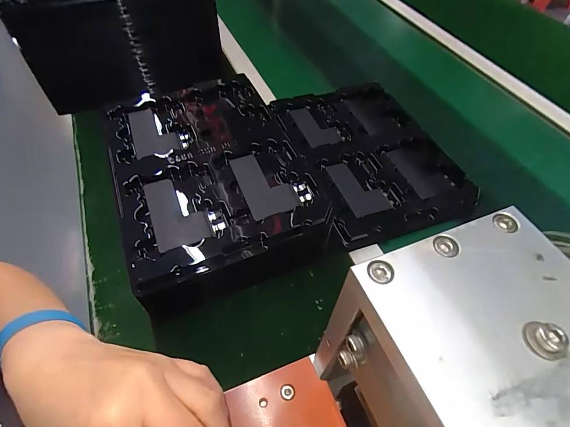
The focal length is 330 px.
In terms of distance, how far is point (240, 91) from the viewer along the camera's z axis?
0.49 meters

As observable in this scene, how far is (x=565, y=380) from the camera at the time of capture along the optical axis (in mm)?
106

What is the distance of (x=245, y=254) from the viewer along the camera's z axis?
1.071ft

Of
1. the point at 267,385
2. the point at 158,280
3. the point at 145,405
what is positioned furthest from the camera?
the point at 158,280

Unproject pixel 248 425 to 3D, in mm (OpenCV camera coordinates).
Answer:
(-24, 133, 209)

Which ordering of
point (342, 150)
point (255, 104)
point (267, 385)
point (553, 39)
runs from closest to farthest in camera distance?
point (267, 385), point (255, 104), point (342, 150), point (553, 39)

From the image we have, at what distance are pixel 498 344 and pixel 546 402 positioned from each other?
1.9 centimetres

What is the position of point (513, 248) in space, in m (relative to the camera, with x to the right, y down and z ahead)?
(0.089, 0.014, 0.134)

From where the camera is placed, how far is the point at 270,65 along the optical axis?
1215 mm

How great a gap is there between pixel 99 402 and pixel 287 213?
8.92 inches

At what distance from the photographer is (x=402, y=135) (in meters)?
0.52

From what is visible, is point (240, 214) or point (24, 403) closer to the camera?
point (24, 403)

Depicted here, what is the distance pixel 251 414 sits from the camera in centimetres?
21.2

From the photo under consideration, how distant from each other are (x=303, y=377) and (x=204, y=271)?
0.14m

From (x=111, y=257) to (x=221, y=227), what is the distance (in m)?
0.15

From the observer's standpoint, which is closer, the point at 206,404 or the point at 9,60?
the point at 206,404

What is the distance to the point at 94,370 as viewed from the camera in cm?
18.6

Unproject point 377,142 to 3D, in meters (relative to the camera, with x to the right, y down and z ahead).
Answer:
(0.139, -0.108, 0.511)

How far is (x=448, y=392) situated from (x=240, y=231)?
252mm

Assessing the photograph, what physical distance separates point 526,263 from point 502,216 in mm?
22

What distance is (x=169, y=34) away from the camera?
0.60 m

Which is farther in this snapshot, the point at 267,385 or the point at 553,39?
the point at 553,39

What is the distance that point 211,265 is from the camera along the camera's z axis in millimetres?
314
